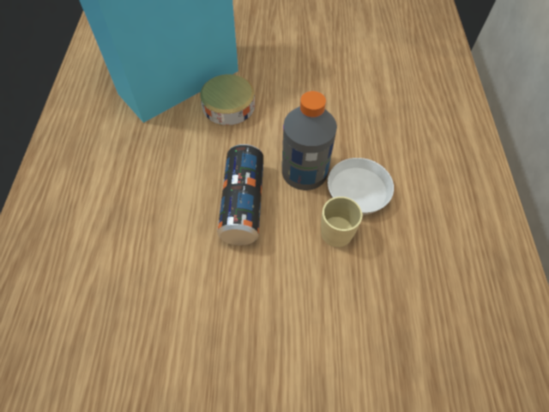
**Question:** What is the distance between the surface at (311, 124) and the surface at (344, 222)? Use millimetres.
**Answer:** 143

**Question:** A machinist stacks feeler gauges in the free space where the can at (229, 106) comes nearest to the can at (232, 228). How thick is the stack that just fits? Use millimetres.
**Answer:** 73

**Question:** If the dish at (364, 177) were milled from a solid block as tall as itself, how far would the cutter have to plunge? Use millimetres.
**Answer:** 15

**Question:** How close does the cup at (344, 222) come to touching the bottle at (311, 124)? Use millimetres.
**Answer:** 51

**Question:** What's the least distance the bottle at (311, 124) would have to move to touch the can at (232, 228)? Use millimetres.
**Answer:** 26

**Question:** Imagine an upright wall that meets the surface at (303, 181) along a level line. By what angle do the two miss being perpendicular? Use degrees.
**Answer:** 90

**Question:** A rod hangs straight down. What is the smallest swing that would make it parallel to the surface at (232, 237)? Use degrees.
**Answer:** 0

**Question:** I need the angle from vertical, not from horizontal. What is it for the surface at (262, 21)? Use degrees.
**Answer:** 90

